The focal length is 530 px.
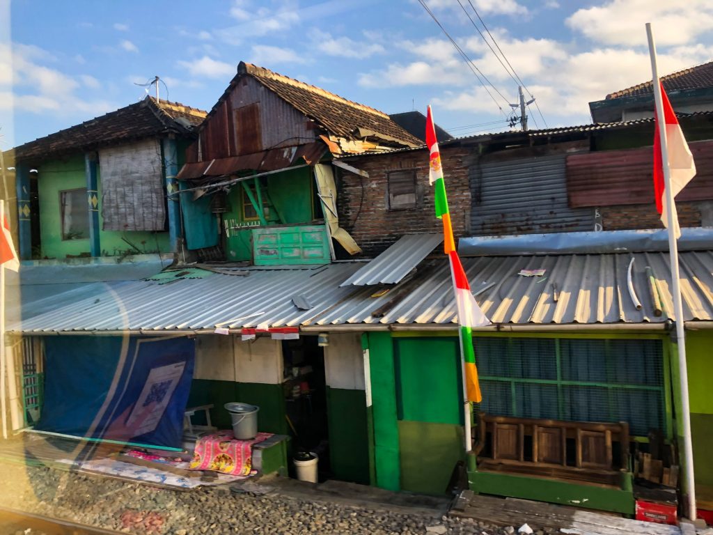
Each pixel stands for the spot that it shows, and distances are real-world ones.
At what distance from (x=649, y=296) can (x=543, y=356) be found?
5.36 ft

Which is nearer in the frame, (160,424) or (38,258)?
(160,424)

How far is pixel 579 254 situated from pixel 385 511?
5.59 metres

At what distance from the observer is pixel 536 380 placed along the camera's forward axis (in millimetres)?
7684

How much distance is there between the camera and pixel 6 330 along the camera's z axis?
11.4 m

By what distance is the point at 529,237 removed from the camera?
9922 mm

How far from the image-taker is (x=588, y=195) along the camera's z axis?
9664mm

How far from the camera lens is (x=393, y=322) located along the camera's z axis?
7.65m

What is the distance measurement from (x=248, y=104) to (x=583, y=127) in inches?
302

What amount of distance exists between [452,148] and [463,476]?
620 centimetres

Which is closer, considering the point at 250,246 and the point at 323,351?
the point at 323,351

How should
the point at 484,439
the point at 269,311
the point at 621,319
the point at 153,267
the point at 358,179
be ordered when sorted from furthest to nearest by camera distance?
the point at 153,267 → the point at 358,179 → the point at 269,311 → the point at 484,439 → the point at 621,319

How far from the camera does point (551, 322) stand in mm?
6695

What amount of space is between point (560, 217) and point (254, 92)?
762cm

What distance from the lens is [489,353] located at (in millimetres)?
8000

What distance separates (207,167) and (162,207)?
5.88 feet

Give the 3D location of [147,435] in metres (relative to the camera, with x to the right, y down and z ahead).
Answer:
(-3.97, 3.20, 10.01)

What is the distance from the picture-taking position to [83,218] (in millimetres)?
15594

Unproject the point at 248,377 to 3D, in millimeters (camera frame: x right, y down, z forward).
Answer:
(-2174, 2202, 10562)

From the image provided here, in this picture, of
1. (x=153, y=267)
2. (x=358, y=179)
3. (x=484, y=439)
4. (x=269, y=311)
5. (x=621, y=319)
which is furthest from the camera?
(x=153, y=267)

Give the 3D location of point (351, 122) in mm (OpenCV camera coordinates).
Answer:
(-116, -3710, 13508)

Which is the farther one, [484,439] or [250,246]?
[250,246]

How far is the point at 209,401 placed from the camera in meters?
11.1
